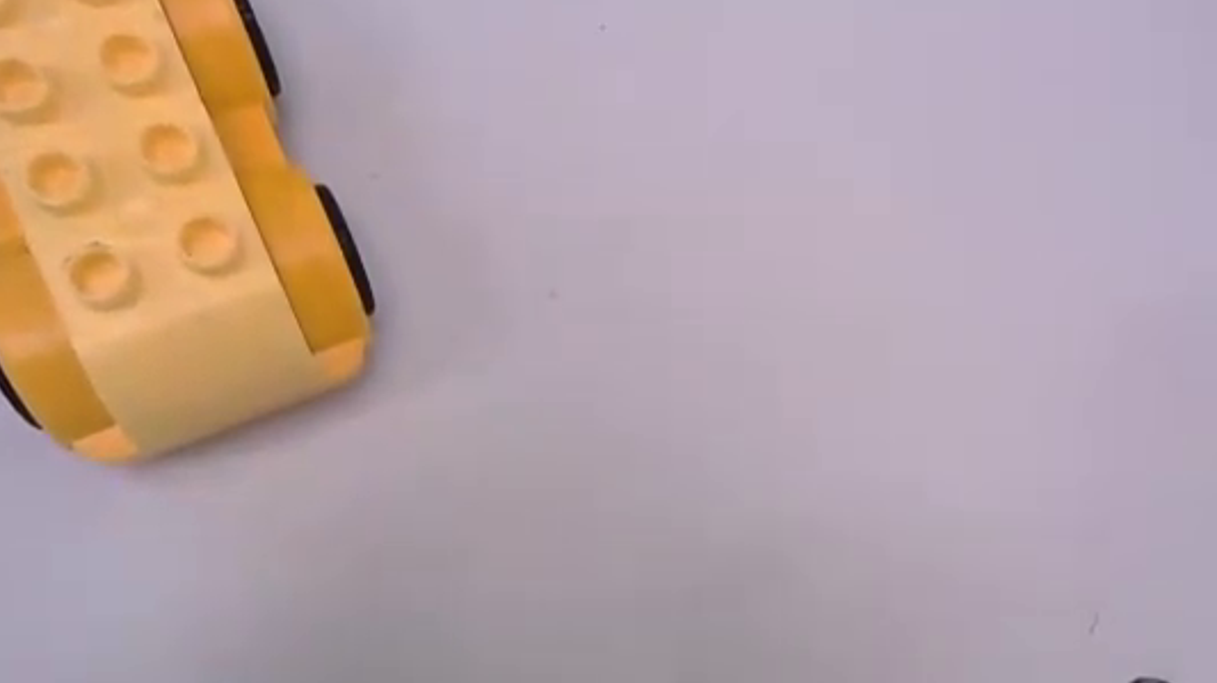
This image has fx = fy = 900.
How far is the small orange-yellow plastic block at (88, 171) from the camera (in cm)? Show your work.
Physical size ≈ 3.1 cm
Opposite edges: (12, 205), (208, 119)
Apparent size = √((208 − 12)² + (205 − 119)²) = 214 px
Depth = focal length × physical size ÷ apparent size = 900 × 3.1 ÷ 214 = 13.0 cm
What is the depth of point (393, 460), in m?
0.183
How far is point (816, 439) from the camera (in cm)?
21.3
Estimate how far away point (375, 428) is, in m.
0.183
